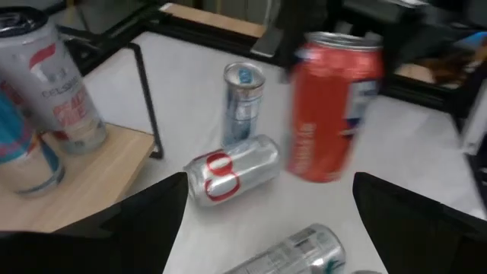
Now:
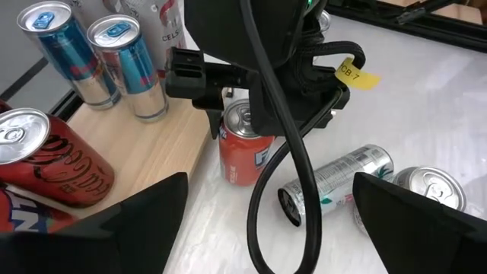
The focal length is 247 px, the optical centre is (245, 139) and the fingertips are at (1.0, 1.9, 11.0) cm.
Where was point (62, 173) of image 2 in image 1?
out of view
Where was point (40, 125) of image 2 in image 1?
out of view
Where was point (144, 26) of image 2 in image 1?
[12, 80]
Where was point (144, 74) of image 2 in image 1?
[7, 139]
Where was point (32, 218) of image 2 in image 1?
out of view
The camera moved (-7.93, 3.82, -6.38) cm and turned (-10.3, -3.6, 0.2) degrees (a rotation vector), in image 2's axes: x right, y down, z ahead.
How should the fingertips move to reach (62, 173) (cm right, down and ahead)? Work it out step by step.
Same point in image 1: out of view, so can't triangulate
Depth by eye ≈ 21.8 cm
Right of the camera ≈ -16.4 cm
Down from the camera ≈ 3.0 cm
Offset = (right, down, depth) − fingertips = (-16.4, 3.0, 21.8) − (1.0, 1.9, 11.0) = (-17.4, 1.1, 10.8) cm
If I closed now, would that point be between the fingertips? no
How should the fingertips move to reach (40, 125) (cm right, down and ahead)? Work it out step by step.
Same point in image 1: out of view, so can't triangulate
Depth by eye ≈ 20.5 cm
Right of the camera ≈ -17.3 cm
Down from the camera ≈ -1.1 cm
Offset = (right, down, depth) − fingertips = (-17.3, -1.1, 20.5) − (1.0, 1.9, 11.0) = (-18.3, -3.0, 9.5) cm
If I closed now, would that point be between the fingertips? no
